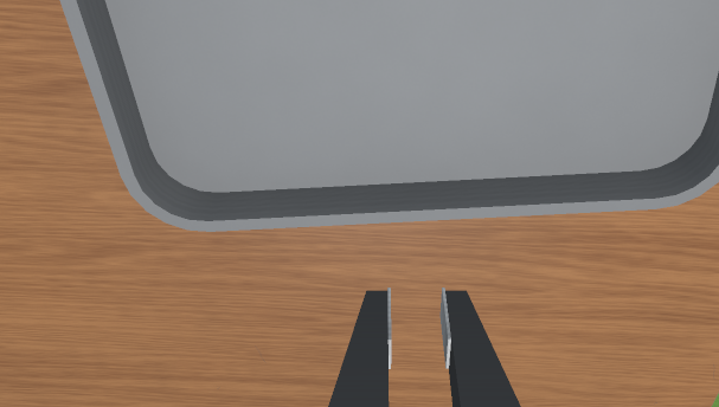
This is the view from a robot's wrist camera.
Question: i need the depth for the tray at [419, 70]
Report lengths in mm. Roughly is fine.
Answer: About 238 millimetres.

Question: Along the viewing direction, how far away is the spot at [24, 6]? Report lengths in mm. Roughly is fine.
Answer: Estimated at 235 millimetres.

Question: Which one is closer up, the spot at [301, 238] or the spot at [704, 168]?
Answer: The spot at [704, 168].

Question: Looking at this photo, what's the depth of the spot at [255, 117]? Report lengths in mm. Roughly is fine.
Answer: 251 millimetres from the camera.

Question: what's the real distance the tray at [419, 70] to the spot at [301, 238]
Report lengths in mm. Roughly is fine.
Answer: 92 millimetres

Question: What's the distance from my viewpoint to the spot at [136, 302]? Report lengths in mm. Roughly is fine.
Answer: Estimated at 310 millimetres.

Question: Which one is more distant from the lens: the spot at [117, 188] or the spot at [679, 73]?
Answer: I'd go with the spot at [117, 188].

